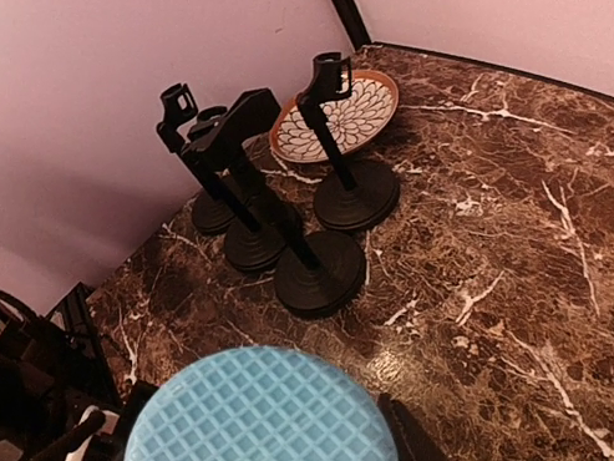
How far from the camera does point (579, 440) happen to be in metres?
0.269

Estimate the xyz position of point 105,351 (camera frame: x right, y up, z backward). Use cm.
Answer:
(-29.0, -18.1, -55.8)

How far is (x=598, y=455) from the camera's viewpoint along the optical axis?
0.834 ft

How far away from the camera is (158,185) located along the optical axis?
709mm

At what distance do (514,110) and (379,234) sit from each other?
0.834 feet

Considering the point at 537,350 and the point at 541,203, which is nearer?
the point at 537,350

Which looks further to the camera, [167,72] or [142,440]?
[167,72]

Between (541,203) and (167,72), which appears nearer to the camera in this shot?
(541,203)

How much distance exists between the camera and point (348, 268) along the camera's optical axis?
0.457m

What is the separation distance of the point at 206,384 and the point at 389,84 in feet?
1.981

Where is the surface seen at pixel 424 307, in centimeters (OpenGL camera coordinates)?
(11.6, -7.6, -40.9)

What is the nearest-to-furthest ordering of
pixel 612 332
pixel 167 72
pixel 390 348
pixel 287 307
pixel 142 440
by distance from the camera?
pixel 142 440, pixel 612 332, pixel 390 348, pixel 287 307, pixel 167 72

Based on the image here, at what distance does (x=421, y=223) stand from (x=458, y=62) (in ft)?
1.041

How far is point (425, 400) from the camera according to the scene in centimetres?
35.0

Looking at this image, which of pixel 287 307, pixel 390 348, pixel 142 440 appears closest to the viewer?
pixel 142 440

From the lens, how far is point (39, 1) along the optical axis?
462mm

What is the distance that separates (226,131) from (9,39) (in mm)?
428

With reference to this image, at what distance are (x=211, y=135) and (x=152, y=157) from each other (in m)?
0.403

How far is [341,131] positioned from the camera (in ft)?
2.027

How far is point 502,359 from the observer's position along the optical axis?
0.343 metres

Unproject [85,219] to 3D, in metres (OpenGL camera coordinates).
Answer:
(-0.371, 0.014, -0.650)

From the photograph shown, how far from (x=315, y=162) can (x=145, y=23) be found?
0.345m

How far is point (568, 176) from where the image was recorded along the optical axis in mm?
416
